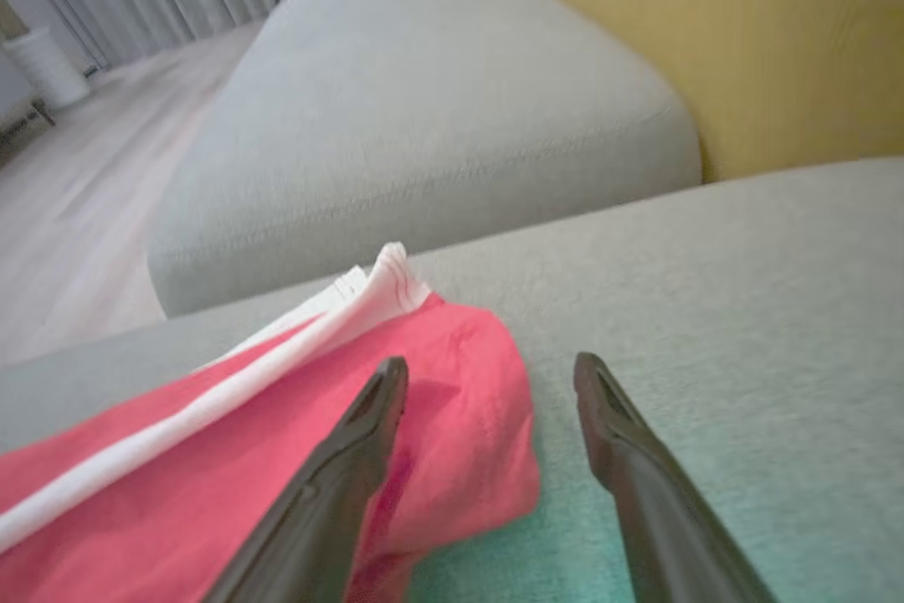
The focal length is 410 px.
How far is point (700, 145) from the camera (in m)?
0.407
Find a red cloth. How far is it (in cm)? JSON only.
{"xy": [143, 545], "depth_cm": 11.8}
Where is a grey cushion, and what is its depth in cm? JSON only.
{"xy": [429, 124], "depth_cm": 37.1}
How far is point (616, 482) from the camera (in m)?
0.080
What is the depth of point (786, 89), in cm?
31.6
